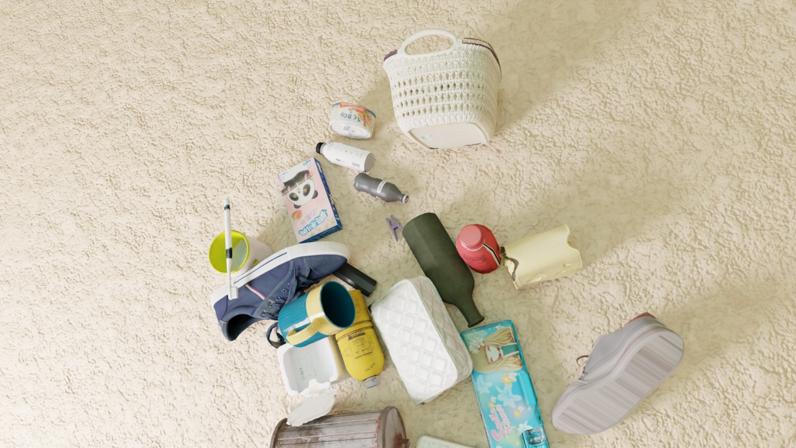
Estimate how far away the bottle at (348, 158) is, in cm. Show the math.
Edges: (315, 147), (373, 164)
Physical size ≈ 11.6 cm
Size in the image = √((373 − 315)² + (164 − 147)²) = 60 px
Focal length ≈ 570 px
Distance from the camera = focal length × physical size ÷ size in the image = 570 × 11.6 ÷ 60 = 110.2 cm
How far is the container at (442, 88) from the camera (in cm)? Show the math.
Edges: (440, 29), (440, 149)
Physical size ≈ 20.5 cm
Size in the image = 149 − 29 = 120 px
Distance from the camera = focal length × physical size ÷ size in the image = 570 × 20.5 ÷ 120 = 97.4 cm
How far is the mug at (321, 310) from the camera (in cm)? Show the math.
Edges: (281, 335), (351, 297)
Physical size ≈ 13.1 cm
Size in the image = √((351 − 281)² + (335 − 297)²) = 80 px
Distance from the camera = focal length × physical size ÷ size in the image = 570 × 13.1 ÷ 80 = 93.3 cm
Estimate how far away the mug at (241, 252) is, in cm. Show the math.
Edges: (208, 252), (273, 252)
Physical size ≈ 12.2 cm
Size in the image = 273 − 208 = 65 px
Distance from the camera = focal length × physical size ÷ size in the image = 570 × 12.2 ÷ 65 = 107.0 cm
